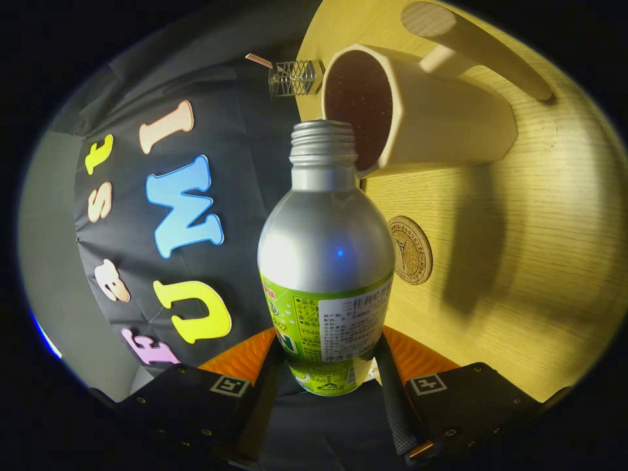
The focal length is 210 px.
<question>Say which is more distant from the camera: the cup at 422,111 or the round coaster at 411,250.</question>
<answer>The round coaster.</answer>
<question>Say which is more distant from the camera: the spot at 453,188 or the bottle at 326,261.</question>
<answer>The spot at 453,188.</answer>
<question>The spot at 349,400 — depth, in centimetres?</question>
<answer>67.3cm.</answer>
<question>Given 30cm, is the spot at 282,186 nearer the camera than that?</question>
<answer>No.</answer>
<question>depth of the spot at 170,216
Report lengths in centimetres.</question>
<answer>64.0cm.</answer>
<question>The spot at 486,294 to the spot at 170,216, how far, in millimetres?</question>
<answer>847mm.</answer>
